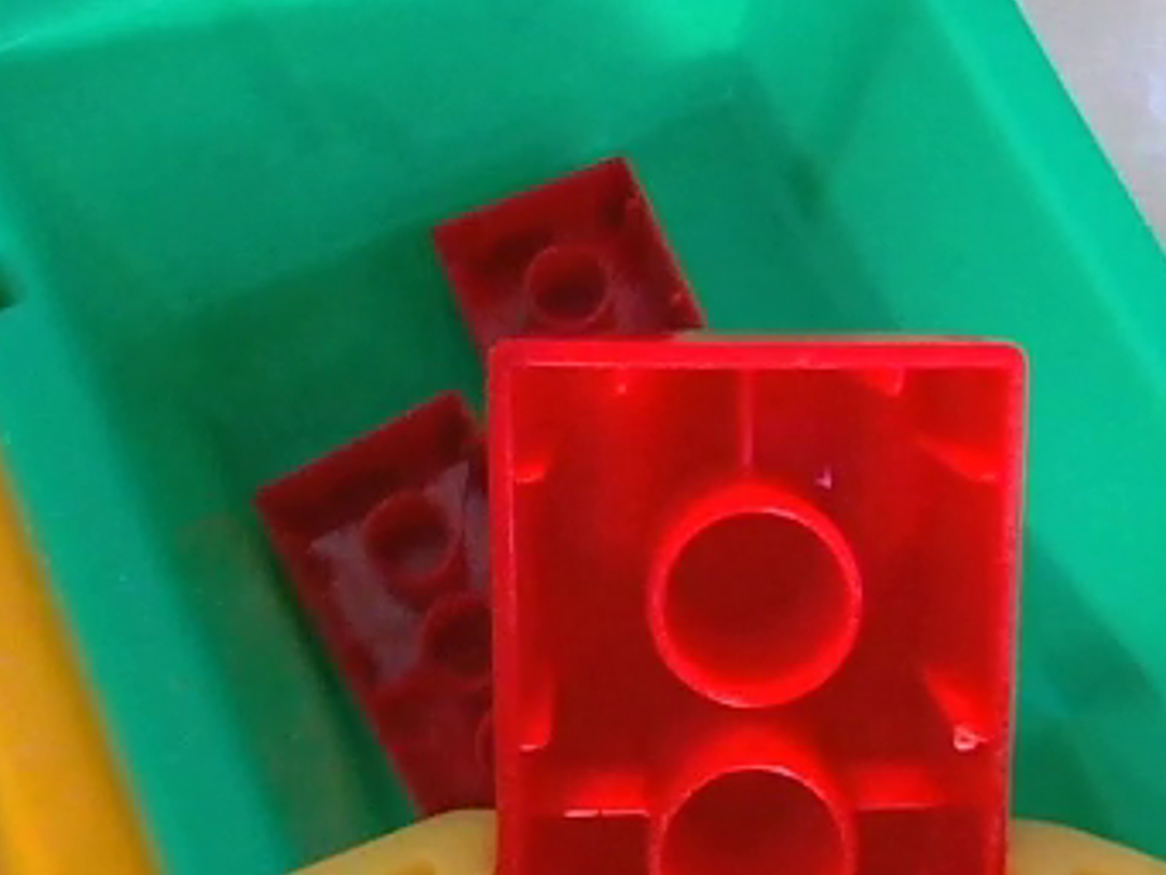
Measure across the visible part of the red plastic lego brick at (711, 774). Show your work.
Real size ≈ 3.0 cm
Endpoints: (497, 774), (1007, 774)
Apparent size = 1007 − 497 = 510 px
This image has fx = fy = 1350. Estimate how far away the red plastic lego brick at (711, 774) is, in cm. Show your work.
Distance from the camera = focal length × real size / apparent size = 1350 × 3.0 / 510 = 7.9 cm
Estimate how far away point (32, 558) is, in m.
0.128
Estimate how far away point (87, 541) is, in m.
0.128
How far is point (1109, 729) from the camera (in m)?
0.196
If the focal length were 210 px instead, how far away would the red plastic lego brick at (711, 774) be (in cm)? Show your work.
Distance from the camera = focal length × real size / apparent size = 210 × 3.0 / 510 = 1.2 cm
